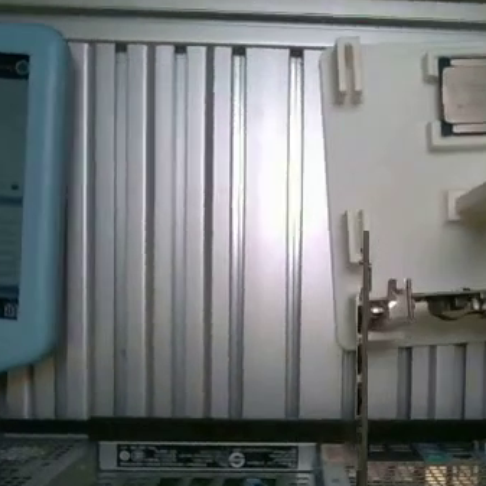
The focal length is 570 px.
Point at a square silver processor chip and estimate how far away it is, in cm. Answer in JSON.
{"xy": [473, 91], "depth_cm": 37.6}
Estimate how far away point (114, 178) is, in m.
0.386
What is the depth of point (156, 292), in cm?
38.7
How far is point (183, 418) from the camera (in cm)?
37.6
